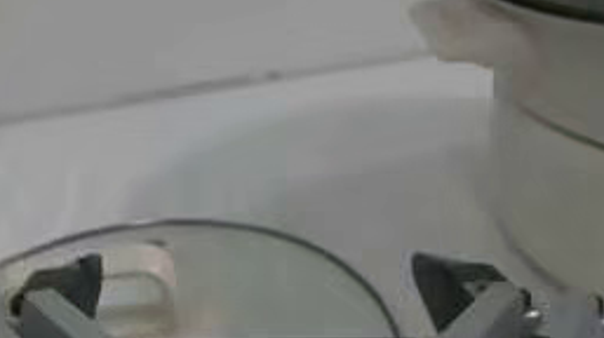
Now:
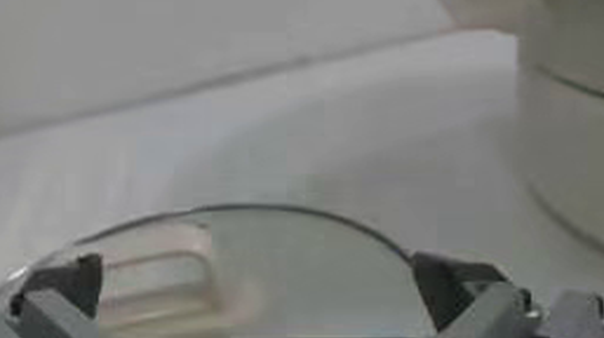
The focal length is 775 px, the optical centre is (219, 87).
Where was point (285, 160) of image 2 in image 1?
[250, 178]
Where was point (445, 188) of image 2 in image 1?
[411, 219]
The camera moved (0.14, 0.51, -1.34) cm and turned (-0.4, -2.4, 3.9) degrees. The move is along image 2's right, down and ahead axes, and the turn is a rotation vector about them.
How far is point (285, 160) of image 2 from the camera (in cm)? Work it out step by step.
Same point in image 1: (250, 178)
Lens distortion: small
Without the rotation = (250, 178) rotated by (0.4, 2.4, -3.9) degrees = (288, 169)
Parallax in y = 169 - 160 = 9 px, too small to triangulate
Estimated depth ≈ 56.3 cm
